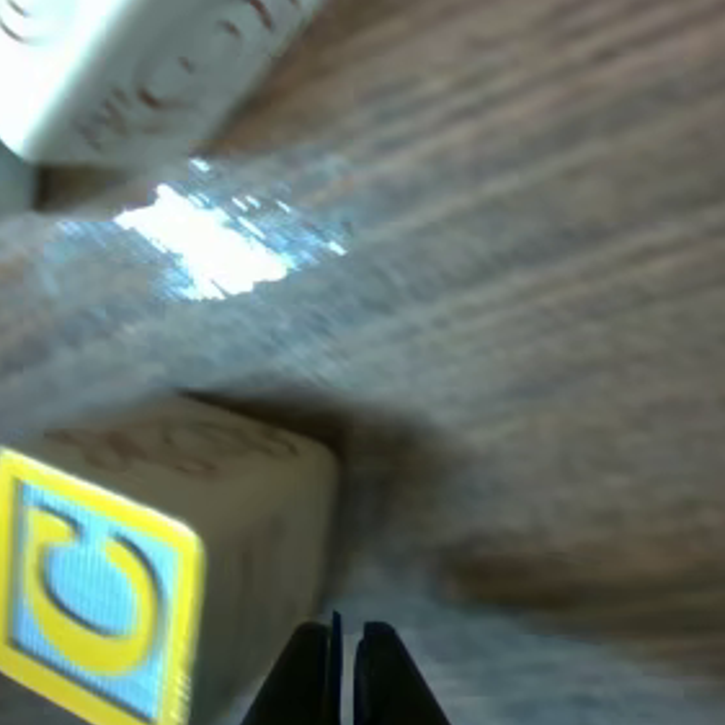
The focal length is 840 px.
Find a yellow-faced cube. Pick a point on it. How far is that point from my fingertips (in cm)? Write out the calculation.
Where the fingertips would meet: pixel (343, 661), depth ≈ 9.5 cm
Yellow-faced cube: pixel (156, 506), depth ≈ 8.6 cm
Forward = object depth - fingertip depth = 8.6 - 9.5 = -0.9 cm
Right of the fingertips ≈ -1.9 cm
Down from the fingertips ≈ -1.9 cm
Total distance = sqrt(forward^2 + right^2 + down^2) = sqrt((-0.9)^2 + (-1.9)^2 + (-1.9)^2) = 2.8 cm
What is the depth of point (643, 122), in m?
0.085
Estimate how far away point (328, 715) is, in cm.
7.7
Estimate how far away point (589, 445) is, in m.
0.093
